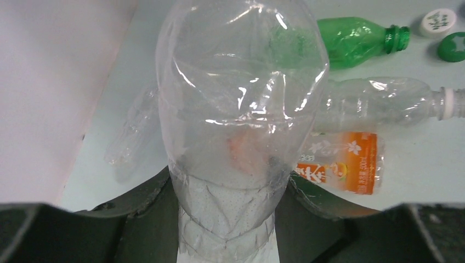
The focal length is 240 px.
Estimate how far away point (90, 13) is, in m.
0.55
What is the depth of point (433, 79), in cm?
25.9
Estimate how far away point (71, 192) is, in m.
0.58
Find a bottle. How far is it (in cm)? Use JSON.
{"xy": [365, 103], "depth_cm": 24.8}
